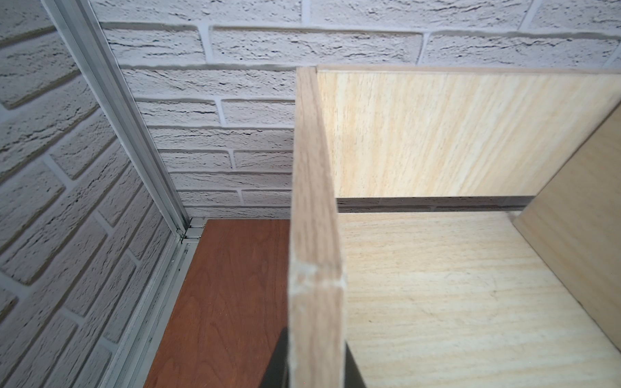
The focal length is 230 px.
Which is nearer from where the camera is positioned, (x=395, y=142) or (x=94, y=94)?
(x=395, y=142)

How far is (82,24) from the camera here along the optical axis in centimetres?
29.3

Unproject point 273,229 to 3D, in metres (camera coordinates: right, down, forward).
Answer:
(-0.080, 0.071, 0.503)

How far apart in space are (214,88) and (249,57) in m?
0.077

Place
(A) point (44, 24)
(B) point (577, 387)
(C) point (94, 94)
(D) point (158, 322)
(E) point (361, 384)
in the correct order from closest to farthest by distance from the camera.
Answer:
(E) point (361, 384)
(B) point (577, 387)
(A) point (44, 24)
(C) point (94, 94)
(D) point (158, 322)

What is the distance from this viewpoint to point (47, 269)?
0.287m

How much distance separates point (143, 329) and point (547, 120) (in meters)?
0.582

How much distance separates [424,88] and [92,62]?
1.385ft

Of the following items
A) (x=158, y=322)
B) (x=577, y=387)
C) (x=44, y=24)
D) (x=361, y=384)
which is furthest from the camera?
(x=158, y=322)

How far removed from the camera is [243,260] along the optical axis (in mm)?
455

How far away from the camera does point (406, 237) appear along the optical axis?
18.9 cm

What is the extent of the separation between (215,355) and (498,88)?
0.445 m

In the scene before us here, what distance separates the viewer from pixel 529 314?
5.97 inches

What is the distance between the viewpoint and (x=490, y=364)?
138 mm

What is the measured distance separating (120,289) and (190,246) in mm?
134

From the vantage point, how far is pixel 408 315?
15.2cm

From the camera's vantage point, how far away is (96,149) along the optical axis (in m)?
0.341

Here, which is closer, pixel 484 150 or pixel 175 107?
pixel 484 150

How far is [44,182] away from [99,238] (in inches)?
4.30

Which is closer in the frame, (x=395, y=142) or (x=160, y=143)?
(x=395, y=142)

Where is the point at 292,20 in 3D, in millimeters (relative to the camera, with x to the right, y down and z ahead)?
(-24, -222, 307)

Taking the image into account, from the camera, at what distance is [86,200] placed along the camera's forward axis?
33.2 cm

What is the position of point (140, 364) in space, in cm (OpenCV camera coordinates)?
(-26.5, 24.9, 36.5)
